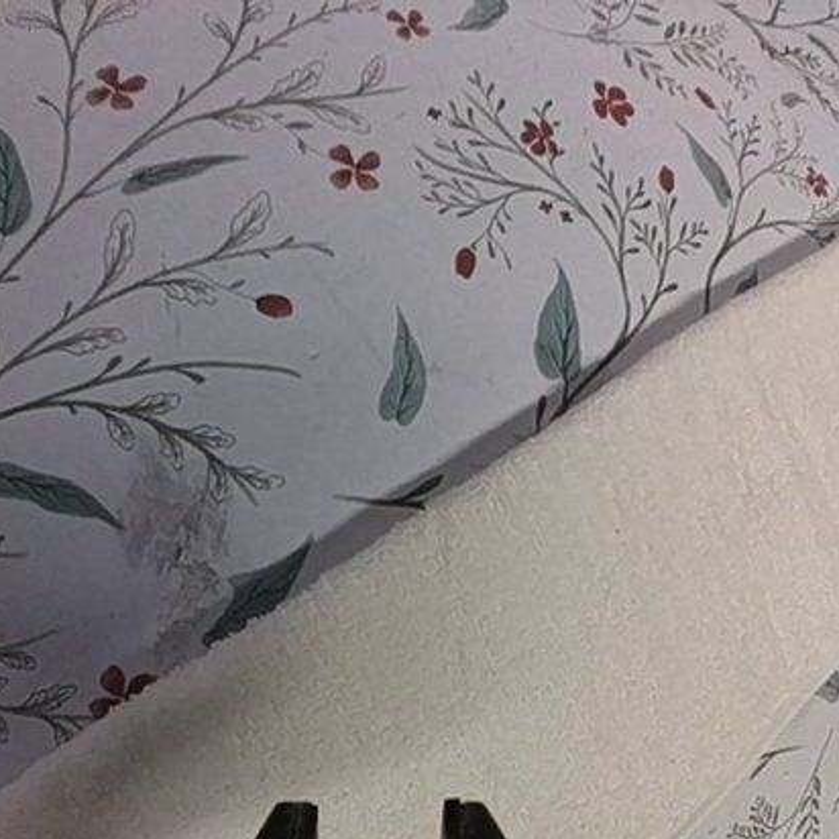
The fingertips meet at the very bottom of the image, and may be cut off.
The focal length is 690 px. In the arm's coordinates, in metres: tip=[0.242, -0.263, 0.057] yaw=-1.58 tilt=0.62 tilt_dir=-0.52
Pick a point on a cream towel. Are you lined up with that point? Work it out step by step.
Cream towel: at (573, 650)
Where the gripper would land if lowered straight down: (305, 742)
Offset right in the image ≈ 0.068 m
Offset up in the image ≈ 0.016 m
Image right, in the arm's axes = (cos(yaw), sin(yaw)) = (cos(-1.58), sin(-1.58)) = (-0.009, -1.000)
Image up, in the arm's axes = (-sin(yaw), cos(yaw)) = (1.000, -0.009)
Move = offset right · image right + offset up · image up = 0.068 · (-0.009, -1.000) + 0.016 · (1.000, -0.009) = (0.015, -0.068) m
Target = tip + move = (0.242, -0.263) + (0.015, -0.068) = (0.257, -0.331) m
Distance to move = √(0.015² + (-0.068)²) = 0.070 m
Lined up (within 0.02 m)? 0.070 ≥ 0.02, so no
